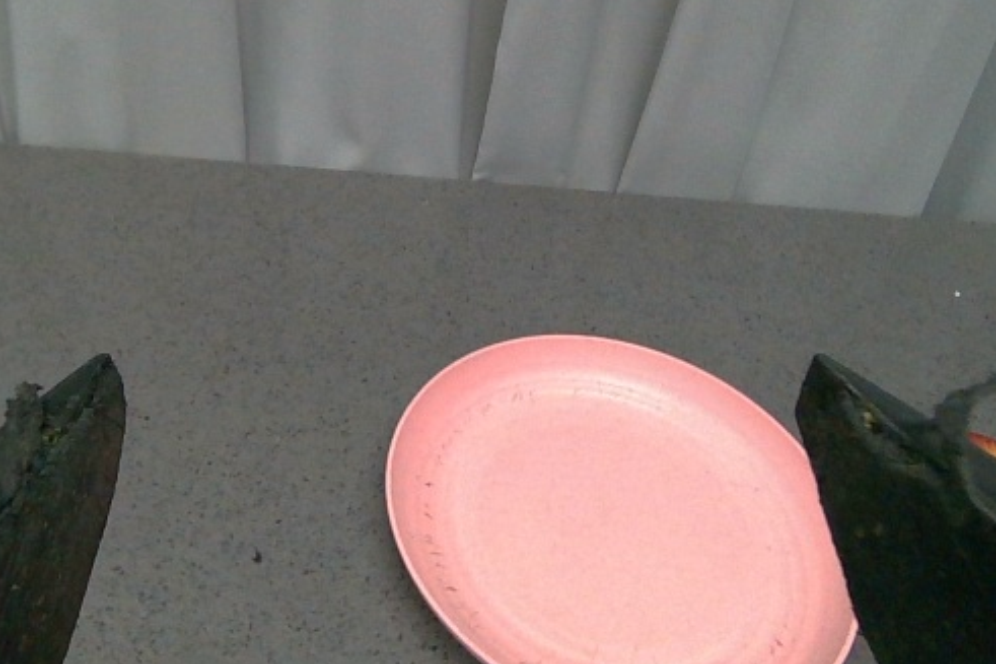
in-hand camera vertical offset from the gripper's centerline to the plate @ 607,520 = 10.5 inches down.
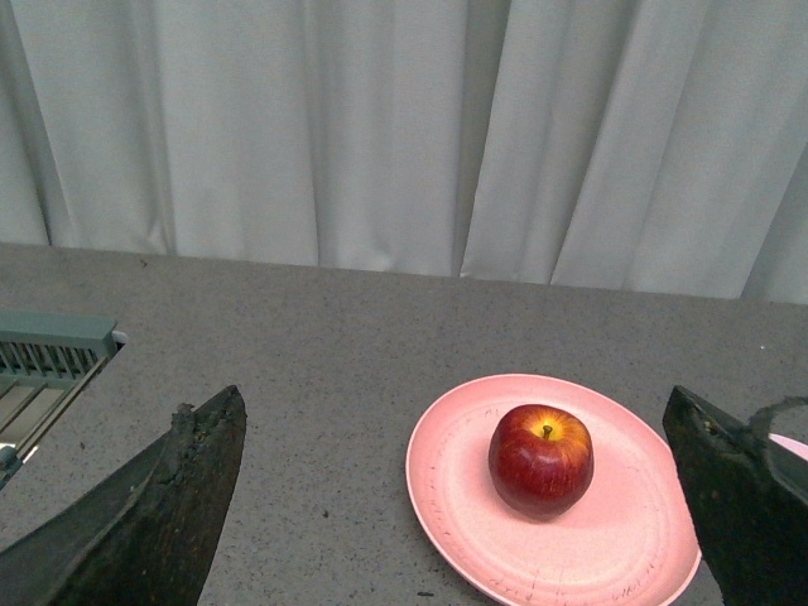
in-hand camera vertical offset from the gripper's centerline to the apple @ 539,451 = 7.8 inches down.
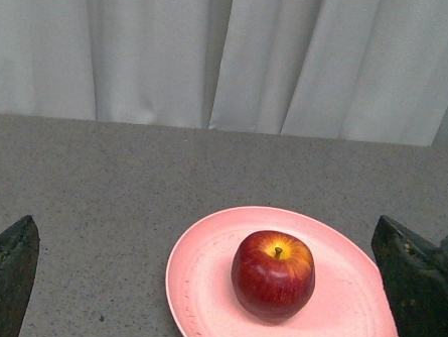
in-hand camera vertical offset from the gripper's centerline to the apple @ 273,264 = 7.8 inches down.
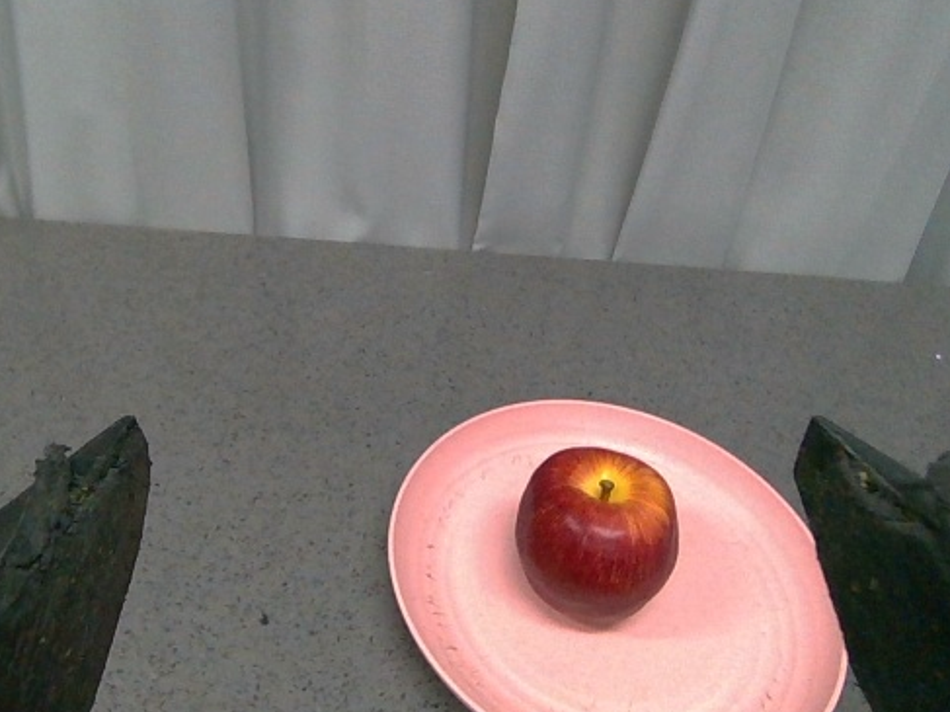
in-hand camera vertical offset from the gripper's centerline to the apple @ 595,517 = 7.8 inches down.
